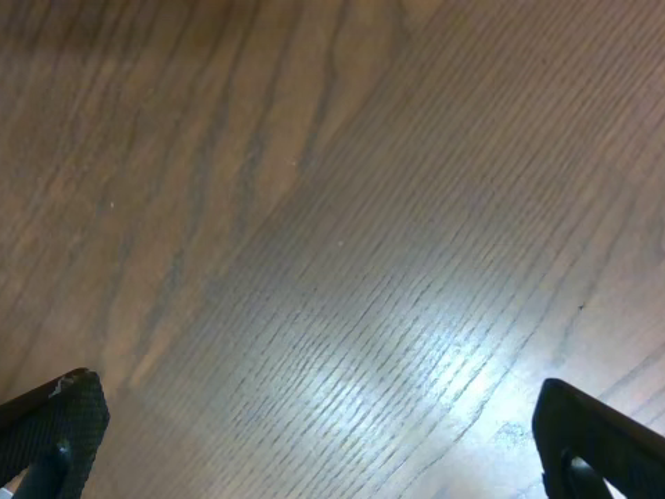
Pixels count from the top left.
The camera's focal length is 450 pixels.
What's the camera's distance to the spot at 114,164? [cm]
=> About 20.2 cm
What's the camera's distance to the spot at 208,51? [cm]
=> About 19.4 cm
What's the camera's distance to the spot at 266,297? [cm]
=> About 22.6 cm
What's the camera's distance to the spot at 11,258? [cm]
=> About 20.8 cm
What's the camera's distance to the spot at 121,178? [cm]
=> About 20.4 cm
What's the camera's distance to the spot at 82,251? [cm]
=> About 21.1 cm
